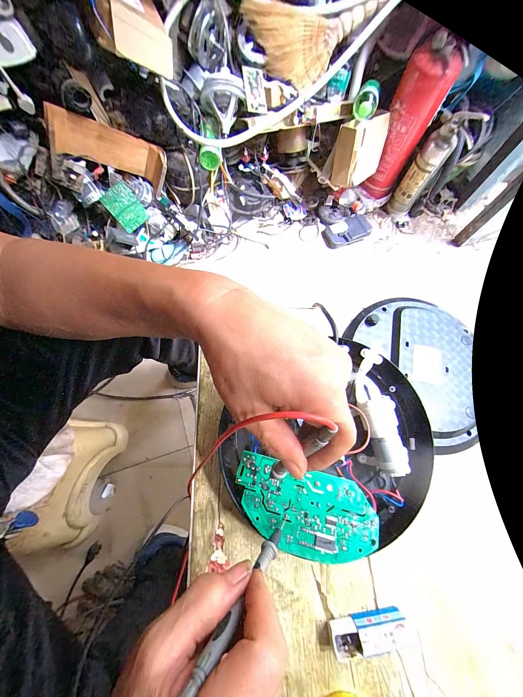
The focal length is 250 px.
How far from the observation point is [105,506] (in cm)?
66.6

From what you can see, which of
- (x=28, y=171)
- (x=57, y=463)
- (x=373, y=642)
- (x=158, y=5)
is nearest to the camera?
(x=373, y=642)

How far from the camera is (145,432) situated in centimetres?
74.1

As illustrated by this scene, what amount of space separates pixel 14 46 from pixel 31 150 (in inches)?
8.73

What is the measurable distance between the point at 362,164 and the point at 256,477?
0.973 m

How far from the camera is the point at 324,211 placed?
1.028m

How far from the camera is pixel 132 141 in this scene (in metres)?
0.776

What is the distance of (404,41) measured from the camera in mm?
772

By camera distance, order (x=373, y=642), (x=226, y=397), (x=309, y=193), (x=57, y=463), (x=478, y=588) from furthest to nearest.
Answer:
(x=309, y=193) > (x=57, y=463) > (x=478, y=588) > (x=373, y=642) > (x=226, y=397)

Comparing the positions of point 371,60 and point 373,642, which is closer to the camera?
point 373,642

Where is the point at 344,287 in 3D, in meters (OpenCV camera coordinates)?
(0.366, -0.269, 1.098)

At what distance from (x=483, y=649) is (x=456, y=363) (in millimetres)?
302

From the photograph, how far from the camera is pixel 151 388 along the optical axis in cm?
77.5

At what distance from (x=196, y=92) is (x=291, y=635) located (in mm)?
1224

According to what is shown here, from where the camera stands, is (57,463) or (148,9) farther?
(148,9)

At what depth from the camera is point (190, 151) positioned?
813 mm

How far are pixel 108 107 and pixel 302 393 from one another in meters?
1.083

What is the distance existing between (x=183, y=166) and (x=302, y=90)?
1.427 feet

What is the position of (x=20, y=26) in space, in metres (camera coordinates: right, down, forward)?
(-0.545, -0.729, 0.564)

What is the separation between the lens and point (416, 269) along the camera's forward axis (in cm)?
105.2

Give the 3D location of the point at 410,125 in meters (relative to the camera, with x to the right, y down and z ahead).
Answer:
(0.477, -0.717, 0.800)

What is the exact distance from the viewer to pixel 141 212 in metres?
0.824

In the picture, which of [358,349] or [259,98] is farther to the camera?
[259,98]
